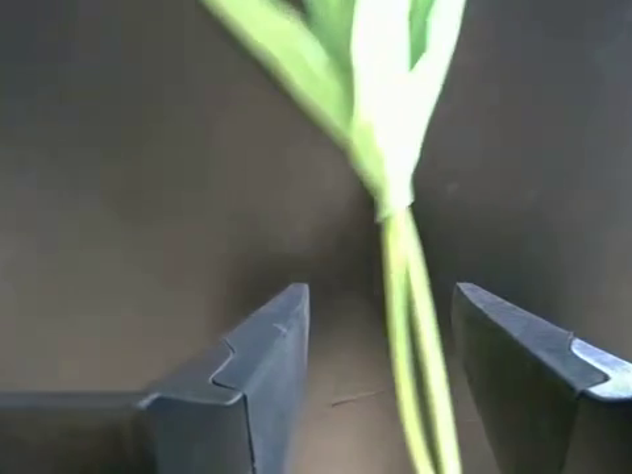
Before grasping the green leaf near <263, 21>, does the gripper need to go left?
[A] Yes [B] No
A
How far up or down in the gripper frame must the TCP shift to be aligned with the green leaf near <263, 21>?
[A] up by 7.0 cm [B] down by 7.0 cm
A
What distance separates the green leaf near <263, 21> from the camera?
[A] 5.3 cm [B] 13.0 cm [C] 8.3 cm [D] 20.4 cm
B
